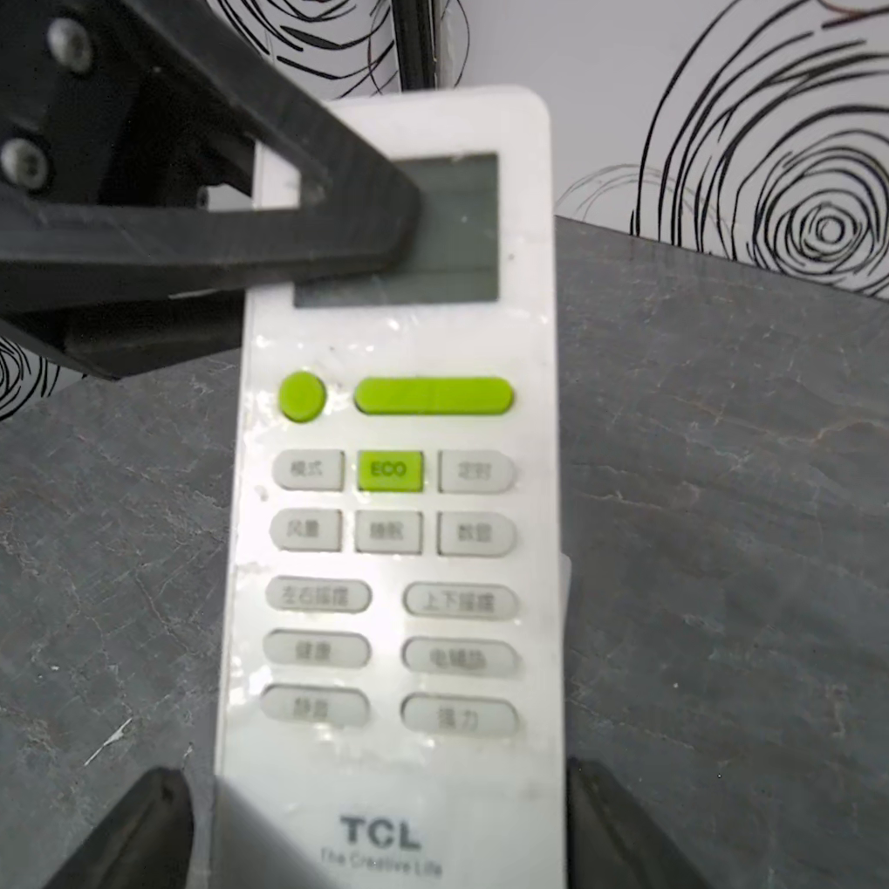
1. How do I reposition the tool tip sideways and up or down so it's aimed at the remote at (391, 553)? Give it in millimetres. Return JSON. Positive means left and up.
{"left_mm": -4, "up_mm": 33}
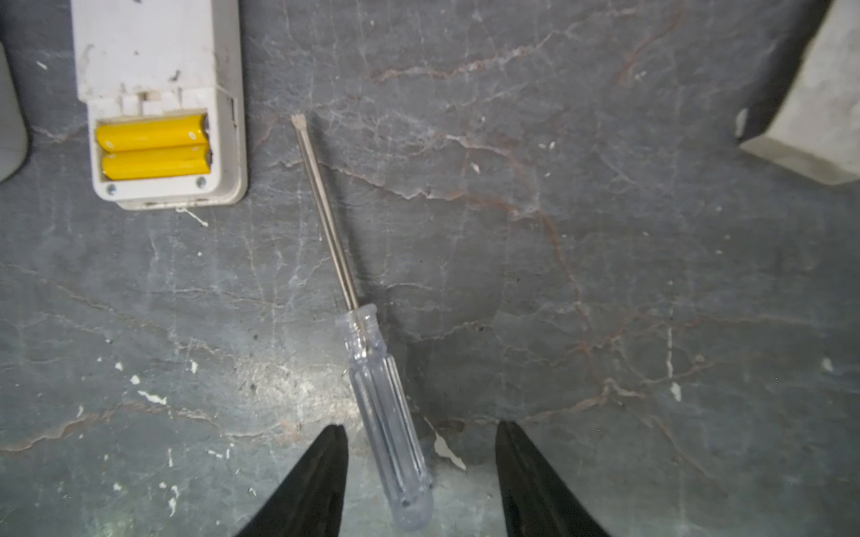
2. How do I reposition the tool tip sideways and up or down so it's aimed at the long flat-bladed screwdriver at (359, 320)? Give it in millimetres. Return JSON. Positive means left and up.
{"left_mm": 22, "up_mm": 18}
